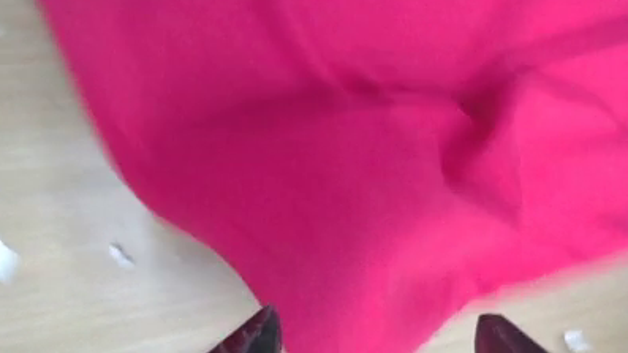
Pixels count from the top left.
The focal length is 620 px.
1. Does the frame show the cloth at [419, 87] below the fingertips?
no
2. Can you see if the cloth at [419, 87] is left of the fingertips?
no
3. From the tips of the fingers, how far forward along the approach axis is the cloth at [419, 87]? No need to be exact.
17 centimeters
